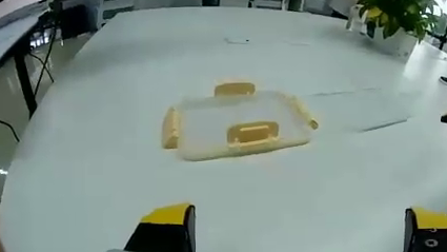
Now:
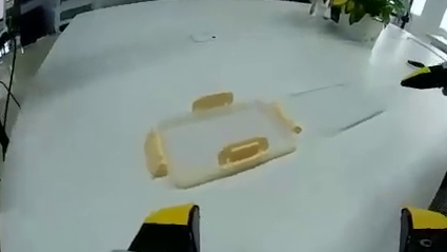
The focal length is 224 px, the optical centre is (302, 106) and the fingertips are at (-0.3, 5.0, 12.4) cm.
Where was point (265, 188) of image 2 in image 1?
[270, 172]
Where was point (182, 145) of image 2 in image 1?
[198, 124]
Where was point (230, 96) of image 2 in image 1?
[252, 87]
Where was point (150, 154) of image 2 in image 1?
[166, 127]
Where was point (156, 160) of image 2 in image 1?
[168, 133]
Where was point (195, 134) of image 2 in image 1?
[212, 116]
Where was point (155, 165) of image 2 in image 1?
[167, 137]
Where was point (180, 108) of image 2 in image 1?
[203, 92]
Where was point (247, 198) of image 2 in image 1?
[250, 179]
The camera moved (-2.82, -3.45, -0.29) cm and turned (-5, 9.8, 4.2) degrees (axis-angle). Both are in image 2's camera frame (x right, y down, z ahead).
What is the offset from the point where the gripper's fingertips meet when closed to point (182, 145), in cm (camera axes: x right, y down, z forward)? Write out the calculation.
Match in image 1: (198, 124)
Lens distortion: too large to triangulate
Estimated depth ≈ 24.3 cm
Right of the camera ≈ -14.8 cm
Down from the camera ≈ 4.8 cm
Offset = (right, down, depth) - fingertips = (-14.8, 4.8, 24.3) - (-0.3, 5.0, 12.4) = (-14.5, -0.2, 11.9) cm
Between the fingers? no
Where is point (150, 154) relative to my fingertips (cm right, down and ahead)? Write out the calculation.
Match in image 1: (166, 127)
Lens distortion: too large to triangulate
Estimated depth ≈ 21.1 cm
Right of the camera ≈ -17.6 cm
Down from the camera ≈ 5.6 cm
Offset = (right, down, depth) - fingertips = (-17.6, 5.6, 21.1) - (-0.3, 5.0, 12.4) = (-17.3, 0.6, 8.7) cm
Between the fingers? no
